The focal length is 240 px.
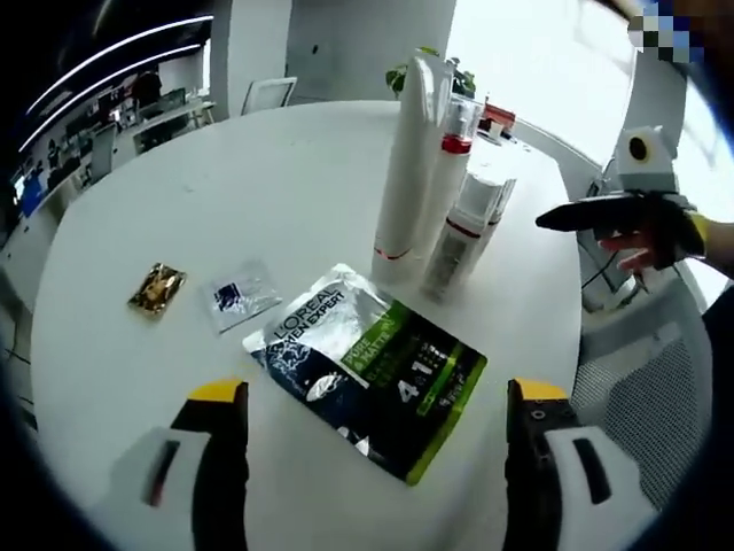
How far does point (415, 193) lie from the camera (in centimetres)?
16.0

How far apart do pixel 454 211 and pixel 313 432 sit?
0.177 meters

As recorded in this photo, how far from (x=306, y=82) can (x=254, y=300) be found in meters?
3.556

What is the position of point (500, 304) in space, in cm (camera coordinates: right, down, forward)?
(13.6, 3.2, 22.8)

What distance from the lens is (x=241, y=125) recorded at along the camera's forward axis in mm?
601

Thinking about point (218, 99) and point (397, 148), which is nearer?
point (397, 148)

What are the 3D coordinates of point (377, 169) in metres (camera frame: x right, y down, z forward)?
(0.011, -0.187, 0.403)

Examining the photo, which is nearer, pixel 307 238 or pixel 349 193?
pixel 307 238

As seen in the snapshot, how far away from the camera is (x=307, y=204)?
0.980 ft

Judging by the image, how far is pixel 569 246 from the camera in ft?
1.154

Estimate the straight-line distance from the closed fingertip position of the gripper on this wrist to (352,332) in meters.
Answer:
0.060

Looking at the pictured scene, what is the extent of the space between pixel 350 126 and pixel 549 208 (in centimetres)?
58.8

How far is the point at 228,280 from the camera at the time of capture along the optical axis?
7.96 inches

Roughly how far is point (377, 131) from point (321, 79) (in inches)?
110.45

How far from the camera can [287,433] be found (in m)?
0.127

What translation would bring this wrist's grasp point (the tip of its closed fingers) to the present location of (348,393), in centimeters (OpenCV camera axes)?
(-1.4, 3.0, 2.6)

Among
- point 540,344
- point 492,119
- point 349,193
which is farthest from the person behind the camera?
point 492,119

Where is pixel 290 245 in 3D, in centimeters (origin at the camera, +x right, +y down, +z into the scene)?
(-8.6, -3.1, 24.5)

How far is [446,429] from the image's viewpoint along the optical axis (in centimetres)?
14.0

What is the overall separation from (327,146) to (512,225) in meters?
0.400

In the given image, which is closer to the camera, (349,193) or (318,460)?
(318,460)

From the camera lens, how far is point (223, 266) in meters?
0.213

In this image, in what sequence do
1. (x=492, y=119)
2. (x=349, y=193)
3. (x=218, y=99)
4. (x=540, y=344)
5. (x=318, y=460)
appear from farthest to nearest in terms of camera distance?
(x=218, y=99) > (x=492, y=119) > (x=349, y=193) > (x=540, y=344) > (x=318, y=460)

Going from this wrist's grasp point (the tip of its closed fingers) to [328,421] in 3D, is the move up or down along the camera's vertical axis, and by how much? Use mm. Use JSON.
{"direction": "down", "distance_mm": 46}

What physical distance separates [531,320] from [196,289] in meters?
0.346

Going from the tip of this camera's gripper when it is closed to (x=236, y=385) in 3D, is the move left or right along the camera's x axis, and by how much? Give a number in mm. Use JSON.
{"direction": "left", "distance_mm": 58}

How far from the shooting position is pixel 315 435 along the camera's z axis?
0.425ft
